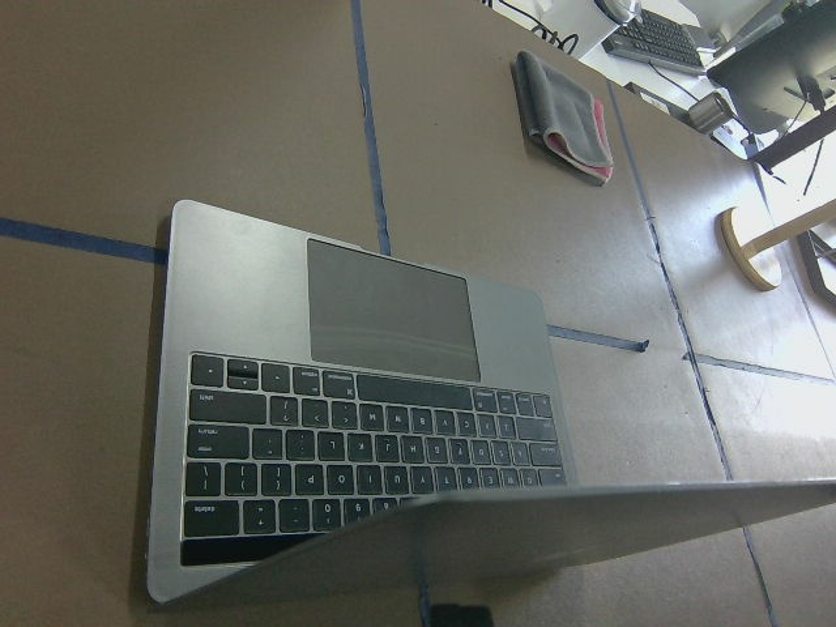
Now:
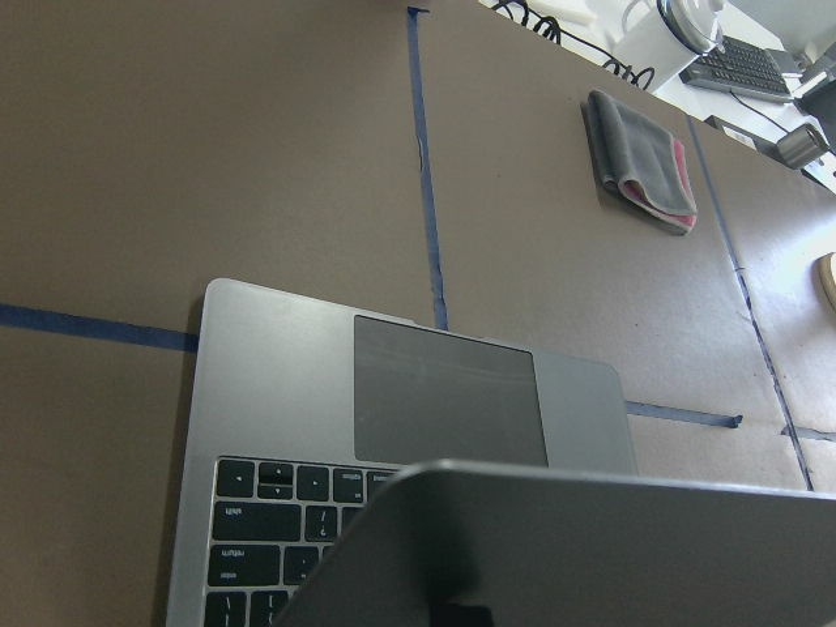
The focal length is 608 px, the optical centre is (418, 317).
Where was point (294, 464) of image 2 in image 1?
[258, 361]
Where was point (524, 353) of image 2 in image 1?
[459, 279]
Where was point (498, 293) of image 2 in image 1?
[435, 227]
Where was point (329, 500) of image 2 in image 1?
[290, 392]
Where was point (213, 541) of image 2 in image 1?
[190, 421]
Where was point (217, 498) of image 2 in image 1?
[192, 386]
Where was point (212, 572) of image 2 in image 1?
[190, 446]
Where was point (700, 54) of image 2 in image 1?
[621, 24]
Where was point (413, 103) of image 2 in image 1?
[355, 53]
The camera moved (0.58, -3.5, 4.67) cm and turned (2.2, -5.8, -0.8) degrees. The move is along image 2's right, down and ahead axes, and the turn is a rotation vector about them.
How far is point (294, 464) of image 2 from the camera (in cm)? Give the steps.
In image 1: (258, 361)
Lens distortion: small
Corrected for the turn = (258, 361) rotated by (-2.2, 5.8, 0.8) degrees = (321, 382)
Shift in y = 382 − 464 = -82 px
Pixels from centre = 382 − 317 = 65 px
Depth = (focal length × move down − pixels from centre × move ahead) / shift = (608 × (-3.5) − 65 × 4.67) / (-82) = (-2128 − 303.55) / (-82) = -2431.55 / (-82) = 29.7 cm
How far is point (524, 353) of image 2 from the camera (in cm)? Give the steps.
In image 1: (459, 279)
Lens distortion: small
Corrected for the turn = (459, 279) rotated by (-2.2, 5.8, 0.8) degrees = (522, 303)
Shift in y = 303 − 353 = -50 px
Pixels from centre = 303 − 317 = -14 px
Depth = (focal length × move down − pixels from centre × move ahead) / shift = (608 × (-3.5) − (-14) × 4.67) / (-50) = (-2128 − (-65.38)) / (-50) = -2062.62 / (-50) = 41.3 cm
